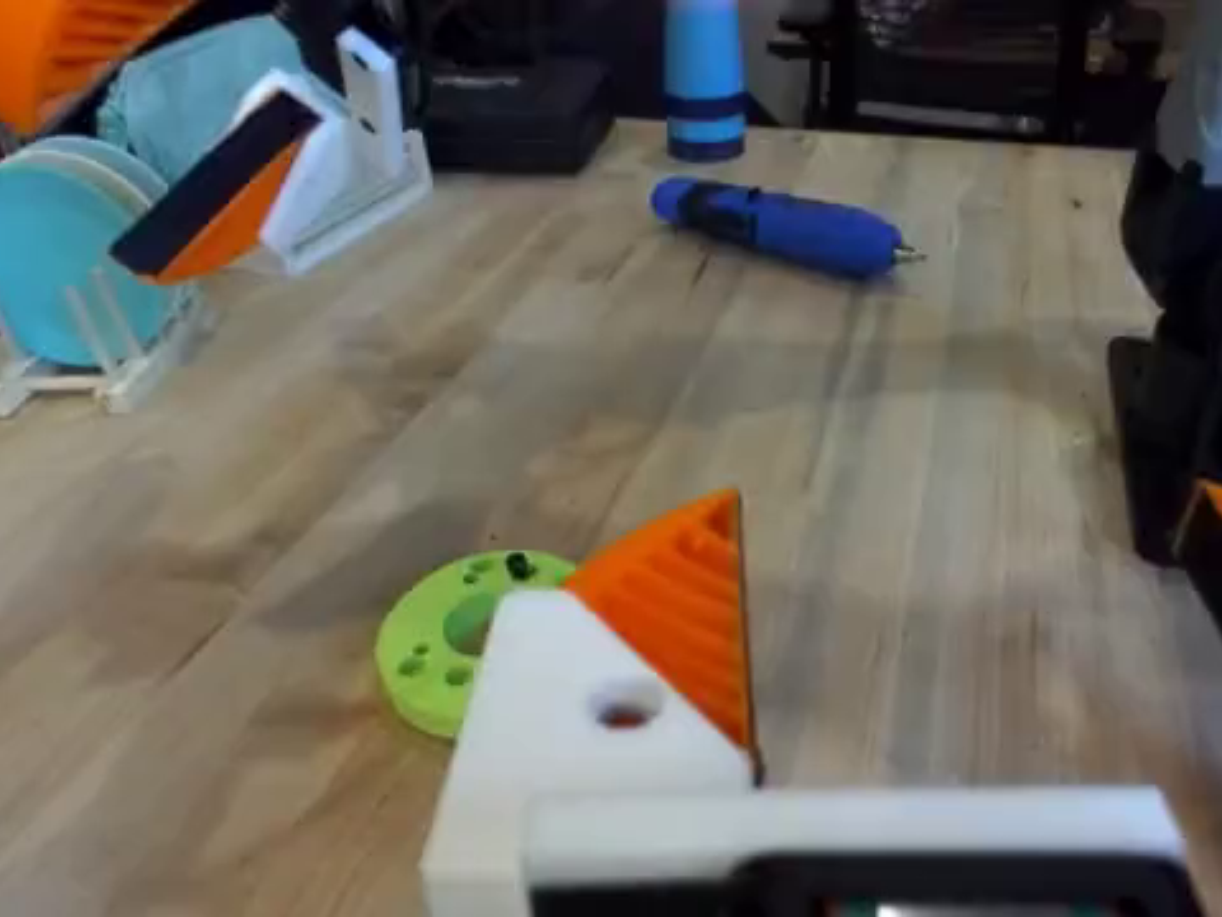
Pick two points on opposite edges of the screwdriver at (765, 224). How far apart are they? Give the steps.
True size ≈ 21.2 cm
Edges: (653, 202), (923, 256)
Size in pixels = √((923 − 653)² + (256 − 202)²) = 275 px
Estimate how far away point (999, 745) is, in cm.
34.1
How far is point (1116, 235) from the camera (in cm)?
71.5
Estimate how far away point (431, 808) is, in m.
0.320
